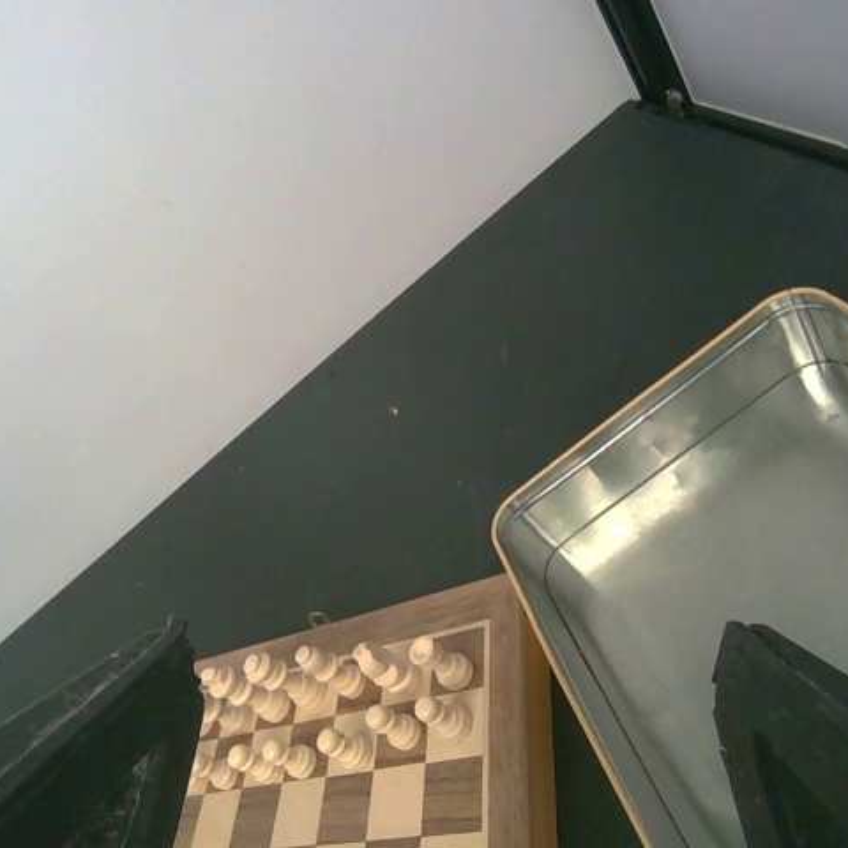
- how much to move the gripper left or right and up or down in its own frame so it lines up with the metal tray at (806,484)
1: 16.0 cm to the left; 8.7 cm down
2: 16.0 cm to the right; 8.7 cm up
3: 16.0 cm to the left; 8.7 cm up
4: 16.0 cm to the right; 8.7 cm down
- 4
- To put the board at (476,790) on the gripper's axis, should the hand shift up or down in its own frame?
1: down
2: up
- 1
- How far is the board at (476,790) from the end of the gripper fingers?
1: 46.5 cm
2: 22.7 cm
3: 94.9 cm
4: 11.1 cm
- 2
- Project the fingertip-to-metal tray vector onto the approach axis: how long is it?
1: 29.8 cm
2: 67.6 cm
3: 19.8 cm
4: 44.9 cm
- 3
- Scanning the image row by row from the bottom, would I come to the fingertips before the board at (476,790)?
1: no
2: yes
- 1
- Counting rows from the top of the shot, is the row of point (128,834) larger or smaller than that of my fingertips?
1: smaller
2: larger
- 2
